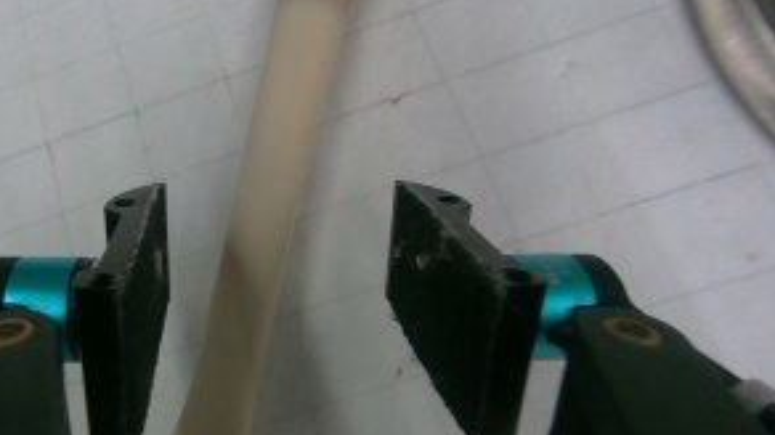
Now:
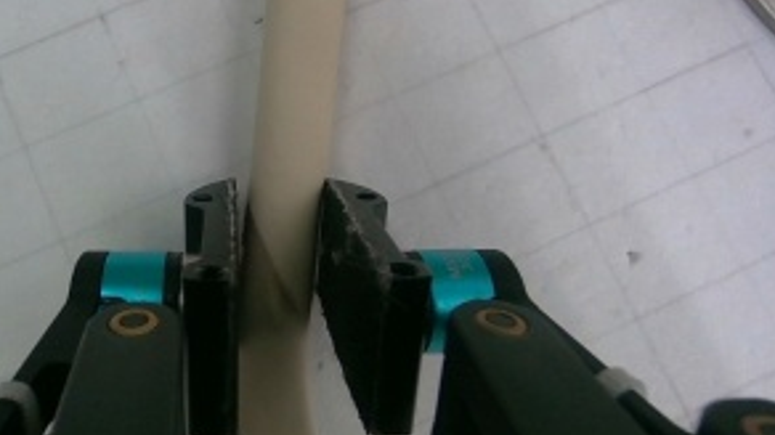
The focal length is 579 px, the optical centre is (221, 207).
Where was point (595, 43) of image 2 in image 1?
[583, 156]
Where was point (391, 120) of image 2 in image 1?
[370, 214]
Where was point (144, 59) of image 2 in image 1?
[164, 148]
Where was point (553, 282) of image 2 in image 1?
hidden
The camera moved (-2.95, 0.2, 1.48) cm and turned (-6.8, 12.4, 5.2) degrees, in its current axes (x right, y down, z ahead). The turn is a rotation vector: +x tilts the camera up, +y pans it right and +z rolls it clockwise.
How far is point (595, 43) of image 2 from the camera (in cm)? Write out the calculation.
In image 1: (583, 156)
Lens distortion: small
With the camera's turn undone = (583, 156) rotated by (6.8, -12.4, -5.2) degrees = (424, 69)
Disparity in x = 424 − 595 = -171 px
Pixels from centre = 424 − 221 = 203 px
Depth = (focal length × move right − pixels from centre × move ahead) / disparity = (579 × (-2.95) − 203 × 1.48) / (-171) = (-1708.05 − 300.44) / (-171) = -2008.49 / (-171) = 11.7 cm
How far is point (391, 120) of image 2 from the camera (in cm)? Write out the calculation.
In image 1: (370, 214)
Lens distortion: small
With the camera's turn undone = (370, 214) rotated by (6.8, -12.4, -5.2) degrees = (239, 138)
Disparity in x = 239 − 391 = -152 px
Pixels from centre = 239 − 221 = 18 px
Depth = (focal length × move right − pixels from centre × move ahead) / disparity = (579 × (-2.95) − 18 × 1.48) / (-152) = (-1708.05 − 26.64) / (-152) = -1734.69 / (-152) = 11.4 cm
